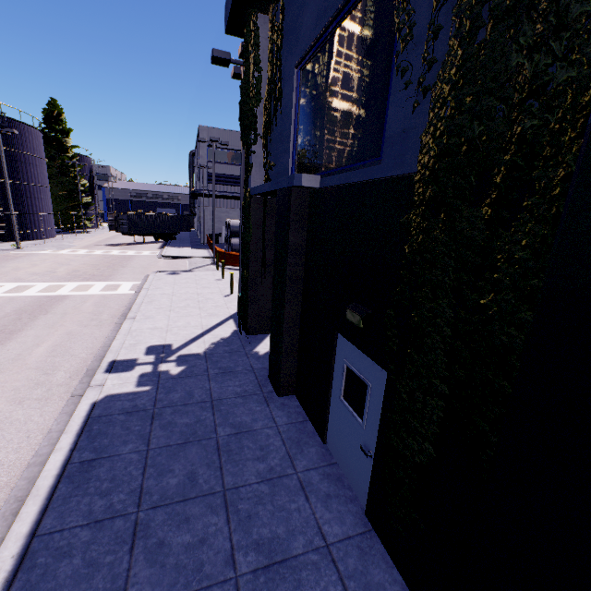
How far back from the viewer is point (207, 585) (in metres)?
3.57

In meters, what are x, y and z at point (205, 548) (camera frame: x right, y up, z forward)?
(-1.21, -3.39, 3.96)

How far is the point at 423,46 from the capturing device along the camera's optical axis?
3209 mm

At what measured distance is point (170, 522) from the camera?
4.26 metres

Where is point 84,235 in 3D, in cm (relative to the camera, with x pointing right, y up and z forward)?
(-3059, 877, 4284)

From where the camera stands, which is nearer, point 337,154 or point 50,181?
point 337,154

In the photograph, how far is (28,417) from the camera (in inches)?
255

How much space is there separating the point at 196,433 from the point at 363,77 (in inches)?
276

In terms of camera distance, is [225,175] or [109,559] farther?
[225,175]

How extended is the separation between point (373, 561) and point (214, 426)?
3662mm

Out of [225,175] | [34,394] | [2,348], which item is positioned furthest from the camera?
[225,175]

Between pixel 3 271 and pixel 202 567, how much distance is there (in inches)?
935

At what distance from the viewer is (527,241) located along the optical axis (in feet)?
7.16

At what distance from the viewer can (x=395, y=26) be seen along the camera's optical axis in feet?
11.6

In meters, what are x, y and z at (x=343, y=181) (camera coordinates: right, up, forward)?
(0.80, 1.89, 4.89)

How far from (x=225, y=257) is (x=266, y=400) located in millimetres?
19585

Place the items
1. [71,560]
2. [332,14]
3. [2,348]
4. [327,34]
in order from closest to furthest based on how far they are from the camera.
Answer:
1. [71,560]
2. [332,14]
3. [327,34]
4. [2,348]

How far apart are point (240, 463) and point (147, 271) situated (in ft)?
65.0

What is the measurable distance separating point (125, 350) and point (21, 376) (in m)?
2.46

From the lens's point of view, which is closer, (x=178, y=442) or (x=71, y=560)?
(x=71, y=560)

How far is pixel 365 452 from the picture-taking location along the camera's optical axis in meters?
4.47

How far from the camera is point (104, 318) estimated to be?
1243 centimetres

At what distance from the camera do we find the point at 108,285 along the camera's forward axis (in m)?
17.4
